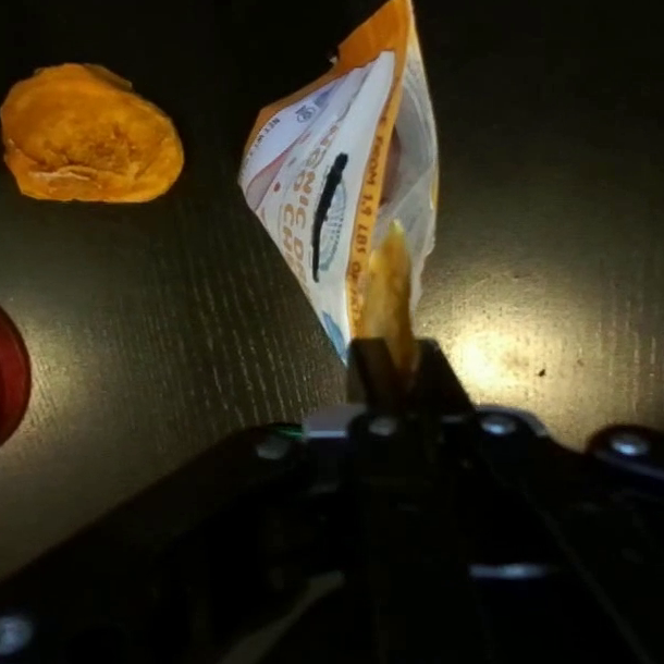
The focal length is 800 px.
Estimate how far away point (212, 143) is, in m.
0.426
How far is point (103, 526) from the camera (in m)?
0.102
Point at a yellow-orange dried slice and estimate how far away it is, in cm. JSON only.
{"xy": [91, 144], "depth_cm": 42.9}
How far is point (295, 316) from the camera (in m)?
0.444
